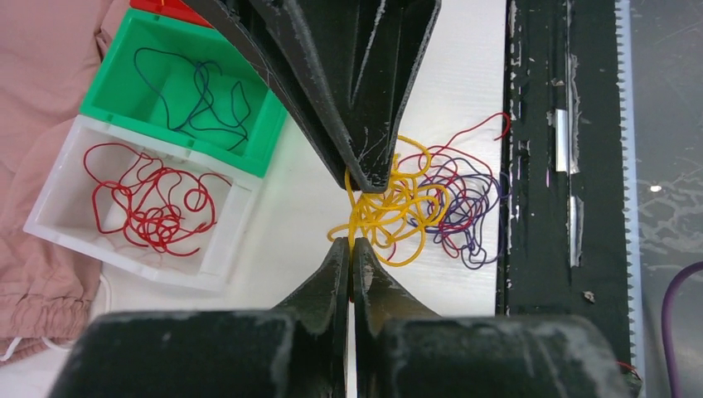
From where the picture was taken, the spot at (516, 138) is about 38.4 centimeters away.
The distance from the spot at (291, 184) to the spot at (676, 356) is 41.1 centimeters.
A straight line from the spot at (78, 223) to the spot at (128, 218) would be 4.4 centimeters long.
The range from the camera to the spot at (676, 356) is 33.3 centimeters.
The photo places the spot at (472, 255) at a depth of 36.7 centimeters.
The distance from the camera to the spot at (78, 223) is 36.8 centimeters.
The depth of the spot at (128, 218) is 39.5 centimeters.
